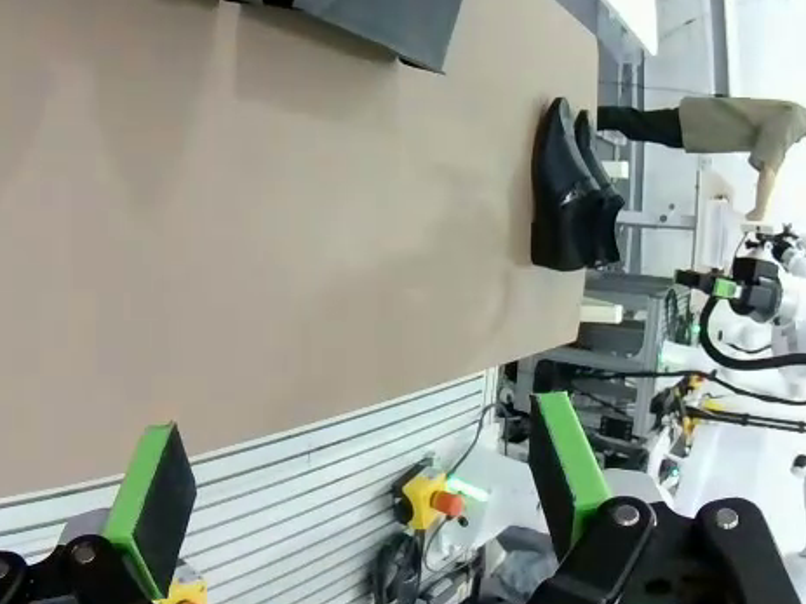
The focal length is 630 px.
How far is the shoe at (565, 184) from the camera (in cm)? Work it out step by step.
Real size ≈ 9.8 cm
Endpoints: (533, 184), (596, 184)
Size in the image = 596 - 533 = 63 px
Depth = focal length · real size / size in the image = 630 · 9.8 / 63 = 98.0 cm
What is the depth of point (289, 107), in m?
0.56
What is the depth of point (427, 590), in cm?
106.6
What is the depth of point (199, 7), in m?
0.47
